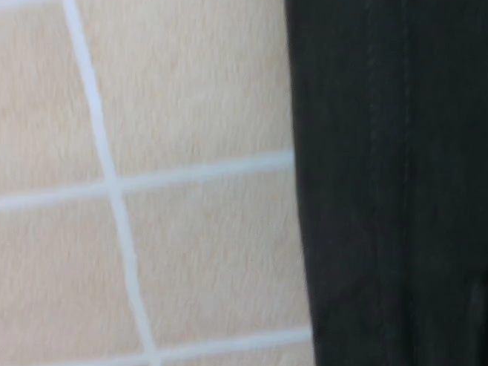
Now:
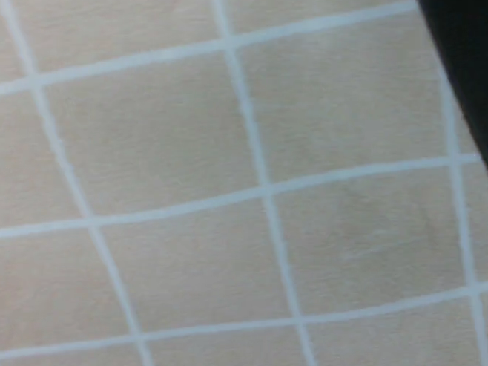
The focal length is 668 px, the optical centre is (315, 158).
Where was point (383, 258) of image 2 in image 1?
out of view
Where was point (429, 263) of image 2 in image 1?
out of view
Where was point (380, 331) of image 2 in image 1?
out of view
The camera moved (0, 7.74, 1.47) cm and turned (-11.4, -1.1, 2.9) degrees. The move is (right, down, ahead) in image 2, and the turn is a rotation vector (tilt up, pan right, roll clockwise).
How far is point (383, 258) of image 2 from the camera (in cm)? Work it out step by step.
Match in image 1: out of view, so can't triangulate
Depth ≈ 18.3 cm
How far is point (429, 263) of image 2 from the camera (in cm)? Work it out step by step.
Match in image 1: out of view, so can't triangulate
Depth ≈ 18.3 cm
